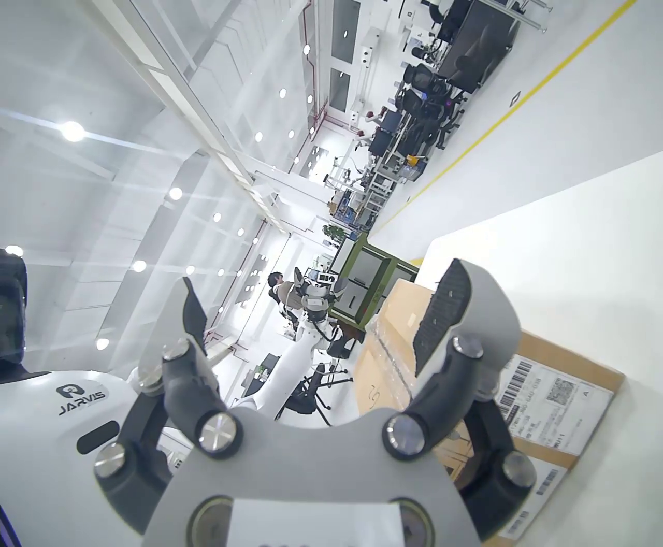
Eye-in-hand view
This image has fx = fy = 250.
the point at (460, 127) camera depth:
361 centimeters
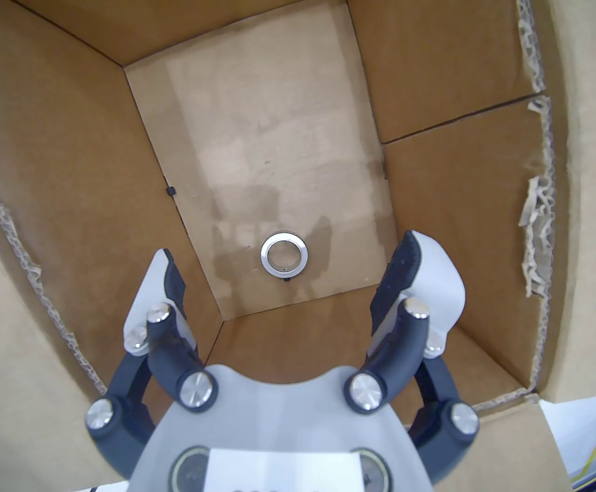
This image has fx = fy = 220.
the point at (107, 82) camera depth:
17 centimeters
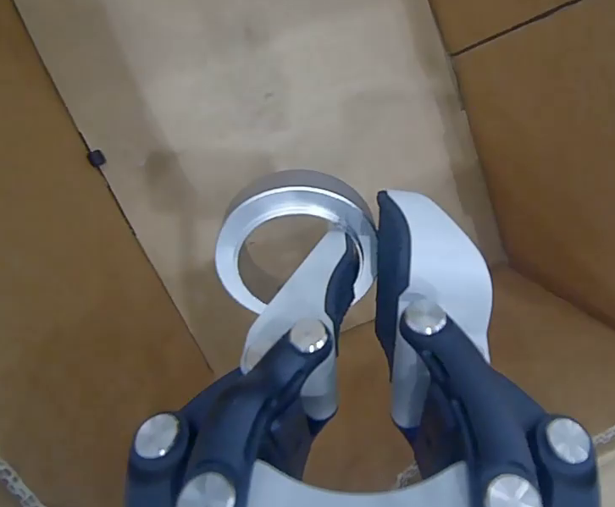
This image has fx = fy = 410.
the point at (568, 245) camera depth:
18 centimeters
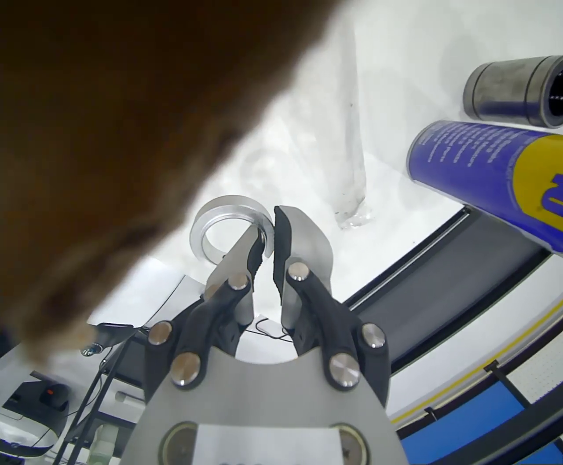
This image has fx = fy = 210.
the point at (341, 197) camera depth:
22 centimeters
